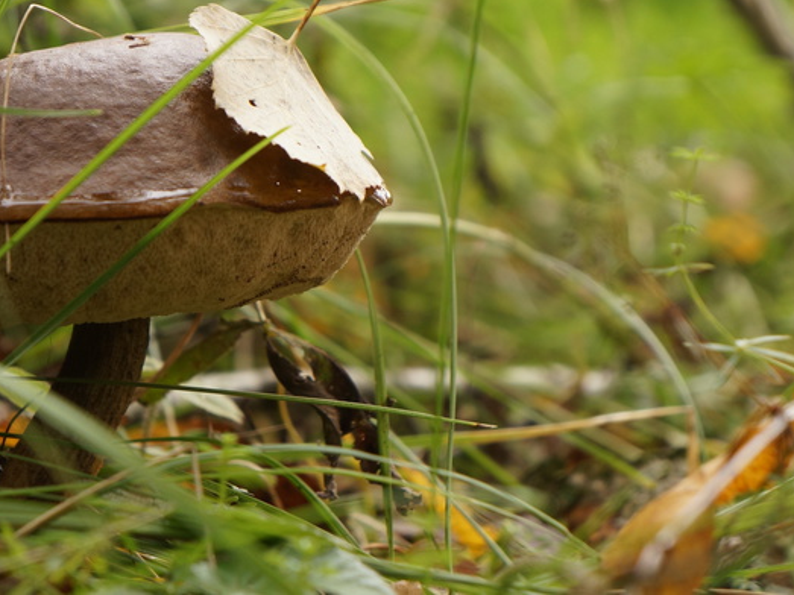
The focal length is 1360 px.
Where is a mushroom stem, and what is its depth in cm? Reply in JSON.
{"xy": [90, 392], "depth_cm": 24.1}
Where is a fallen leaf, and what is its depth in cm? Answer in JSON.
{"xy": [284, 100], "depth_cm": 22.5}
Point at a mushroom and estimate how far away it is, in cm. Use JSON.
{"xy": [97, 216], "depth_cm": 20.3}
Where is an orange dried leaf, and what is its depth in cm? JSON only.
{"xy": [768, 456], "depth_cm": 28.5}
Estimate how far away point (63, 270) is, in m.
0.21
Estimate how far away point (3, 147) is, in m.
0.21
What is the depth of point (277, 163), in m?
0.21
